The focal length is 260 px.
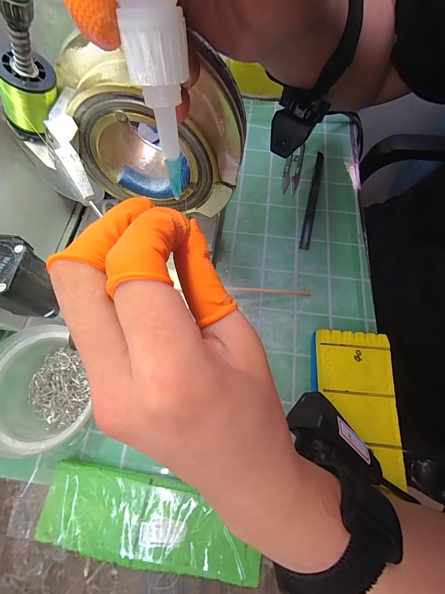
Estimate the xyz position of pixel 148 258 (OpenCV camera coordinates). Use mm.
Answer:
(-25, -13, 88)

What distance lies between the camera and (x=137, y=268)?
85mm

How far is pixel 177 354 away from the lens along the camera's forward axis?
3.18 inches

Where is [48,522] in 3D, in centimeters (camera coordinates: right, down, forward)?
(-14.0, 18.2, 21.1)

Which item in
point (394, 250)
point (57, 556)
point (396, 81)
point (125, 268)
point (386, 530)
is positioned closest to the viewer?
point (125, 268)

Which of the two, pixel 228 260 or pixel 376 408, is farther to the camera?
pixel 228 260

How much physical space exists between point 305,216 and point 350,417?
0.762 ft

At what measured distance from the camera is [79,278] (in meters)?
0.087

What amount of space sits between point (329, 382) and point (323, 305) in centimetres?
8.8

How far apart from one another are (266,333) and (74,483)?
0.216 meters

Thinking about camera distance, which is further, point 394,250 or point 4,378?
point 394,250

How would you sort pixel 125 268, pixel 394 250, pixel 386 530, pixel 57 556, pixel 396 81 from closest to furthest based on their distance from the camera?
pixel 125 268, pixel 386 530, pixel 57 556, pixel 396 81, pixel 394 250

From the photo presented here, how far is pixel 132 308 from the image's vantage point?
8.3cm

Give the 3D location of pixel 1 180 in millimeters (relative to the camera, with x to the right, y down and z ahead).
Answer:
(-186, -98, 221)

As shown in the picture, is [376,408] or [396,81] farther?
[396,81]

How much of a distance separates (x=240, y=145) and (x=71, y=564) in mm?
343

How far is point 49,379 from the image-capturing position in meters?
0.246

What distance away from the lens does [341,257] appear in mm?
314

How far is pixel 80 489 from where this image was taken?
216 mm

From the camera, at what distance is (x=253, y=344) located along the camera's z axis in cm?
12.0

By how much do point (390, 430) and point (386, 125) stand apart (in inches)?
18.44

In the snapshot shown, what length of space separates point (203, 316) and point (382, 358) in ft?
0.684

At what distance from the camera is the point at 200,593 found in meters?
0.203
